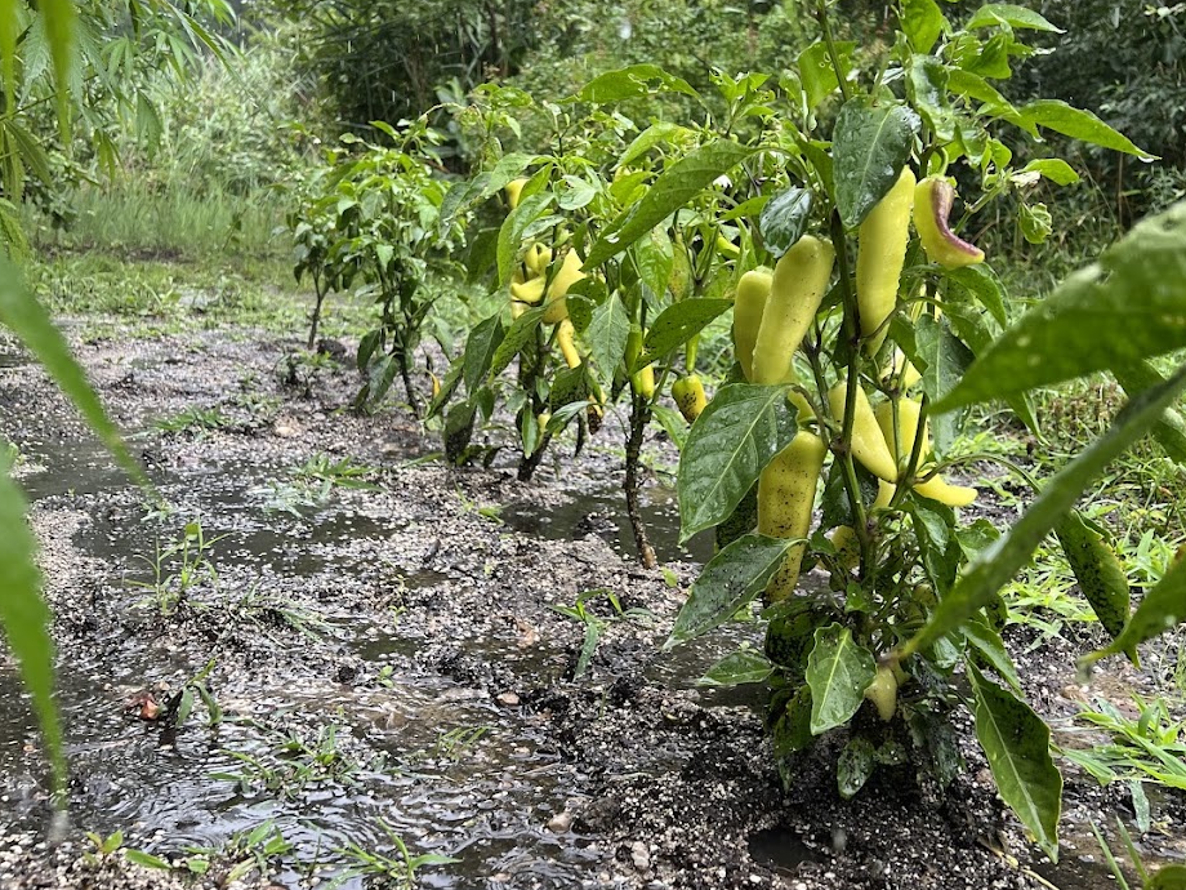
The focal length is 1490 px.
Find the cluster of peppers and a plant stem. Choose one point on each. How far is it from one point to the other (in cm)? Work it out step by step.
Cluster of peppers: pixel (848, 413), depth ≈ 85.5 cm
Plant stem: pixel (634, 477), depth ≈ 133.1 cm
Offset in the image plane ≈ 13.8 cm
Depth offset = 133.1 - 85.5 = 47.6 cm
Distance = √(offset in the image plane² + depth offset²) = √(13.8² + 47.6²) = 49.6 cm
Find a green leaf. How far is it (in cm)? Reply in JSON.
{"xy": [1068, 489], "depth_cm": 39.4}
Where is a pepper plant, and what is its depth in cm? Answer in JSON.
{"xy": [881, 330], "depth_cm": 83.4}
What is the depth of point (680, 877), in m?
0.831
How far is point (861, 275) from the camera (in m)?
0.811
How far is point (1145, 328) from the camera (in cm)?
38.8
